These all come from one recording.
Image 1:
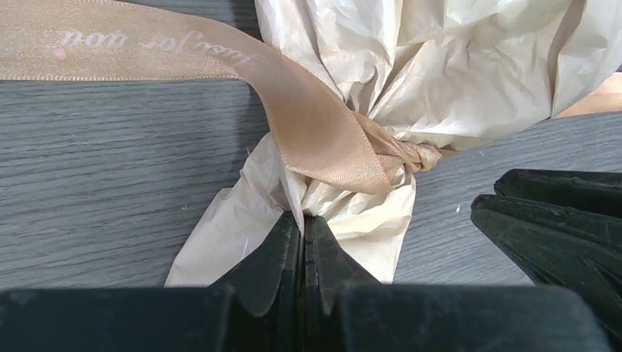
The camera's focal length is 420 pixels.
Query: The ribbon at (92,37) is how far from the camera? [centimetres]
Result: 13
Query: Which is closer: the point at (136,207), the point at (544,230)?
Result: point at (544,230)
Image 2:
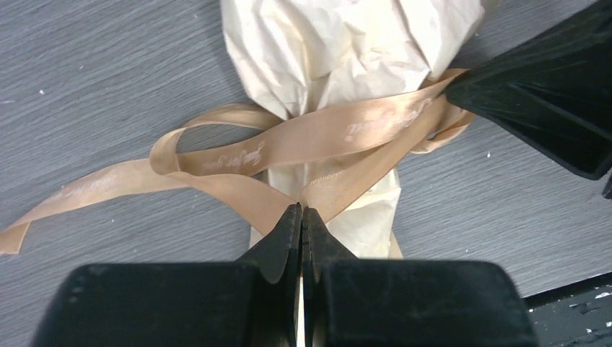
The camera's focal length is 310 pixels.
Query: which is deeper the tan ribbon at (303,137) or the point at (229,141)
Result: point at (229,141)
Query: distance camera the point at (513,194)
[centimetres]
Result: 24
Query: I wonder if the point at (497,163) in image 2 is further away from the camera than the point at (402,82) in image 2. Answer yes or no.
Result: Yes
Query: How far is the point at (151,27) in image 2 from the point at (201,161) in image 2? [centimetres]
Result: 10
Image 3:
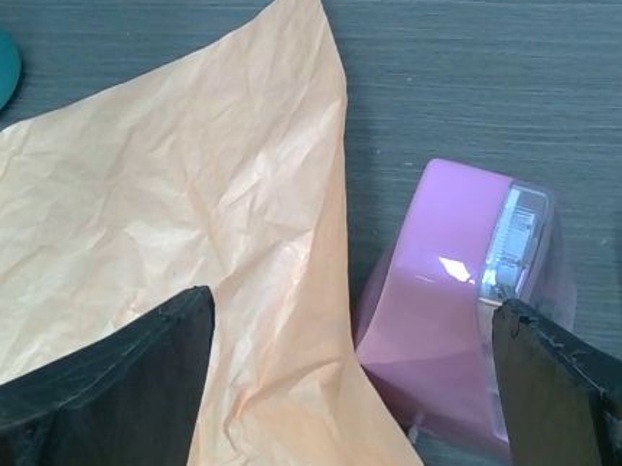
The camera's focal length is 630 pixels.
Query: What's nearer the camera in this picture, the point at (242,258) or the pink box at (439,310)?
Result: pink box at (439,310)
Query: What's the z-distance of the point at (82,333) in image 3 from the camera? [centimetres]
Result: 39
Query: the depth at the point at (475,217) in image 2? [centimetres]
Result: 24
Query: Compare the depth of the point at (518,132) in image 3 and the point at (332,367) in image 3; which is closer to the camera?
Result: point at (332,367) in image 3
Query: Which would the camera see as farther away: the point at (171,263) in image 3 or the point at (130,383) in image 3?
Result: point at (171,263) in image 3
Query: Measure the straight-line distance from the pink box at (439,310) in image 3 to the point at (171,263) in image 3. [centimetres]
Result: 26
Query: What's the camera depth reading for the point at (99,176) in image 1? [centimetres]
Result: 14
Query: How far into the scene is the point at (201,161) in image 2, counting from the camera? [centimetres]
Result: 23
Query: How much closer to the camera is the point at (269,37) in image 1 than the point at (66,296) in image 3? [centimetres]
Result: 28
